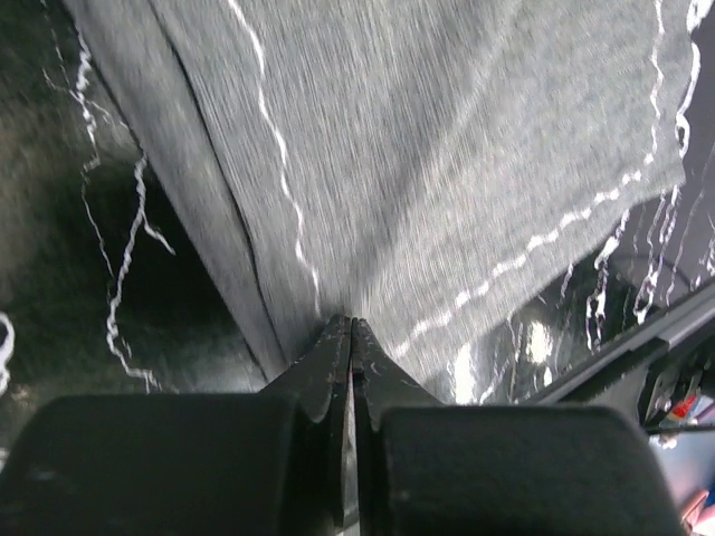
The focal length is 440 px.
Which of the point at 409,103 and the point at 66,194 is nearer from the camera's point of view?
the point at 66,194

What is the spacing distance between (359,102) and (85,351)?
0.104 metres

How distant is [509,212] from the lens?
17.9 centimetres

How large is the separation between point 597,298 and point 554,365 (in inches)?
1.90

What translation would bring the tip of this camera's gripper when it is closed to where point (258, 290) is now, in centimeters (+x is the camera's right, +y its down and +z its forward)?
(-2.9, -1.3, -1.4)

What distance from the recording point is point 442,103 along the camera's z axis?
144 mm

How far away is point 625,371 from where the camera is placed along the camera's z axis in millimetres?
326

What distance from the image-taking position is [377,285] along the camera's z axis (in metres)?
0.156

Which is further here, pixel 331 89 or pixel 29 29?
pixel 331 89

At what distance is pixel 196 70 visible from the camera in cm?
10.6

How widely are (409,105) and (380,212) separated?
0.117 feet

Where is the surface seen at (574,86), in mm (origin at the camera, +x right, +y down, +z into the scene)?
(88, -76, 176)

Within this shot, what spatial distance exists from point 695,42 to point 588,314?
0.505 ft

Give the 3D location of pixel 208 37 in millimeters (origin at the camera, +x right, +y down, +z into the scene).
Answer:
(-37, -57, 105)

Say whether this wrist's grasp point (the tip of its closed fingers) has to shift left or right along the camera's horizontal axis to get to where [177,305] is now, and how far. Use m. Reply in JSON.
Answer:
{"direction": "left", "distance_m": 0.050}

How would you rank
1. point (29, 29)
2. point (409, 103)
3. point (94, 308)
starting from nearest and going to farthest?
point (29, 29) < point (94, 308) < point (409, 103)

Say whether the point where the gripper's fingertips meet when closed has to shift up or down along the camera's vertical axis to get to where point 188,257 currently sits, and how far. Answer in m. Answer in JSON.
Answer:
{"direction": "up", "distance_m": 0.023}

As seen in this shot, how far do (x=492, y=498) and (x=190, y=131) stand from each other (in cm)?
10.9

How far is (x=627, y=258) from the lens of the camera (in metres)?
0.266

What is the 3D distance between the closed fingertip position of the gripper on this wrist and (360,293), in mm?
13

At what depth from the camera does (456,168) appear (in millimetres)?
157

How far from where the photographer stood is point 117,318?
116mm

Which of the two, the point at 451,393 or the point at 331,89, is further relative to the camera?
the point at 451,393

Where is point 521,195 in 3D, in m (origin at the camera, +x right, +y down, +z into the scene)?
(0.067, -0.031, 0.179)

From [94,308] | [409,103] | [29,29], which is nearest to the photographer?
[29,29]

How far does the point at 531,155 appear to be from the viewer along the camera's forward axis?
17.6 cm

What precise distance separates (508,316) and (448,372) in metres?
0.043
